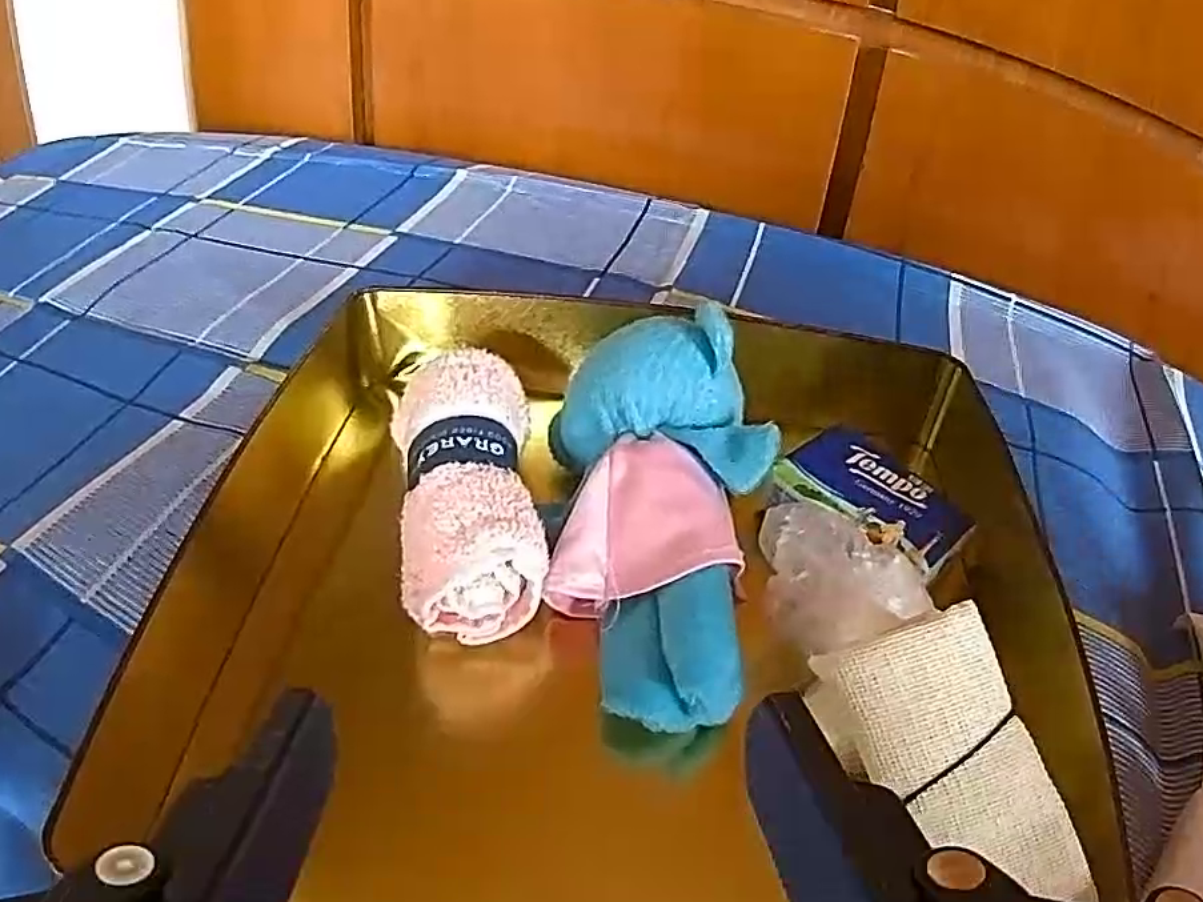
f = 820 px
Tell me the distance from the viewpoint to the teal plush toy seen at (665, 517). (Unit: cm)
25.3 centimetres

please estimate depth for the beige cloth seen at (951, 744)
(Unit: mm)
181 millimetres

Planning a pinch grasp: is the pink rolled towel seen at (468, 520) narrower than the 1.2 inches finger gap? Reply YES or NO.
NO

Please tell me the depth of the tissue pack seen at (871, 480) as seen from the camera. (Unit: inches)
11.4 inches

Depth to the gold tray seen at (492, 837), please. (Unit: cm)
22.0 centimetres

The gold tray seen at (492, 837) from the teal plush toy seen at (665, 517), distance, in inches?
4.3 inches

